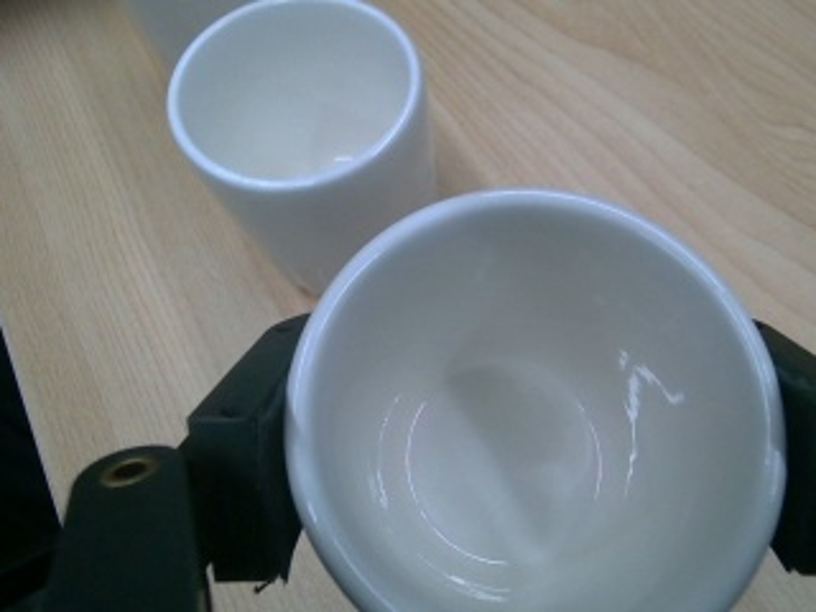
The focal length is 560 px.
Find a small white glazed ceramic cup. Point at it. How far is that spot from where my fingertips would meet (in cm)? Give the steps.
Where the fingertips would meet: at (509, 338), depth: about 11.2 cm
Small white glazed ceramic cup: at (299, 121), depth: about 16.4 cm
Ahead = object depth - fingertip depth = 16.4 - 11.2 = 5.2 cm
Right of the fingertips: about -5.8 cm
Down from the fingertips: about -6.1 cm
Distance = sqrt(ahead^2 + right^2 + down^2) = sqrt(5.2^2 + (-5.8)^2 + (-6.1)^2) = 9.9 cm
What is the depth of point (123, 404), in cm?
17.3
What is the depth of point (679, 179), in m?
0.201
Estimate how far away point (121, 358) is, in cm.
17.9
